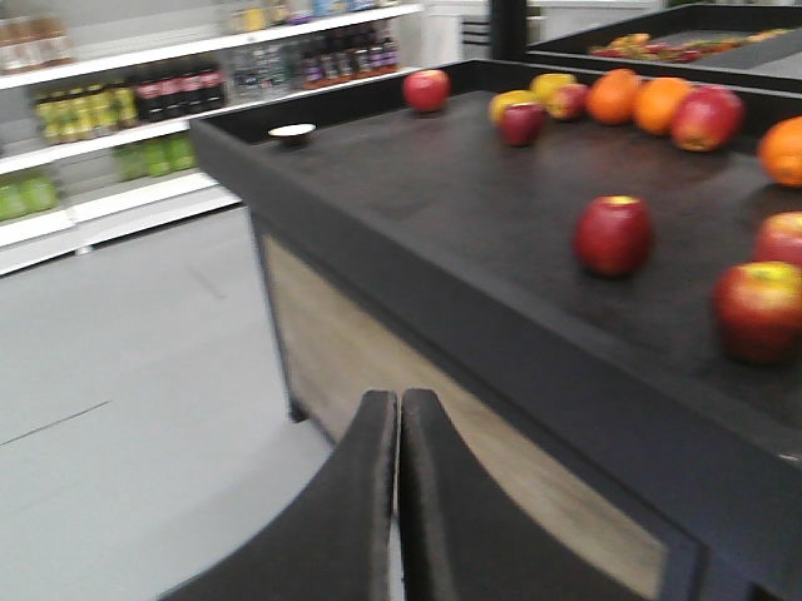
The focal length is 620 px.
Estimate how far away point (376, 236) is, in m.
0.664
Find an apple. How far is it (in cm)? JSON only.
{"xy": [756, 294], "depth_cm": 47.7}
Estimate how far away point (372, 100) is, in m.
1.412
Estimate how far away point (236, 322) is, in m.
2.050
